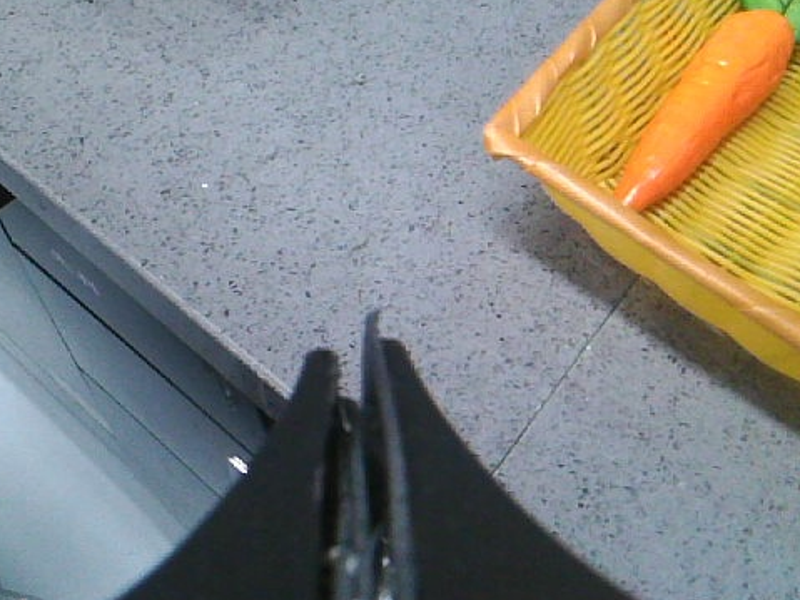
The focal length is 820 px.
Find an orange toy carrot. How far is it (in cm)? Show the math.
Pixel: (735, 71)
Opposite edges: (705, 41), (771, 91)
Apparent size = √((771 - 705)² + (91 - 41)²) = 83 px
Physical size ≈ 3.7 cm
Distance from the camera = focal length · physical size / apparent size = 820 · 3.7 / 83 = 36.6 cm
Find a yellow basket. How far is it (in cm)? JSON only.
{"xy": [765, 246], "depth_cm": 36.0}
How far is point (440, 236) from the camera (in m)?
0.368
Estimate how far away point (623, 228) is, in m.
0.291
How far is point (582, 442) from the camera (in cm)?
31.3
